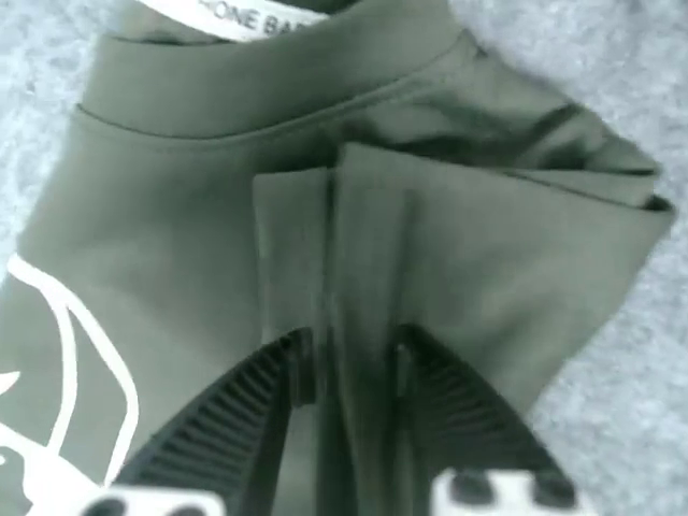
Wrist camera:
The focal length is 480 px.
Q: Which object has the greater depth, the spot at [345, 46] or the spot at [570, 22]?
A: The spot at [570, 22] is further.
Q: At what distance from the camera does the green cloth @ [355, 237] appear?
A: About 113 mm.
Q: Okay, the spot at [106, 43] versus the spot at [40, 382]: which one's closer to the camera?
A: Should be the spot at [106, 43].
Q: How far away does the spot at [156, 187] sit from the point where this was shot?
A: Maybe 115 mm.
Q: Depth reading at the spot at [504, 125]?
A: Maybe 106 mm.
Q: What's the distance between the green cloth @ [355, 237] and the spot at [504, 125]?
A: Roughly 41 mm in a straight line.
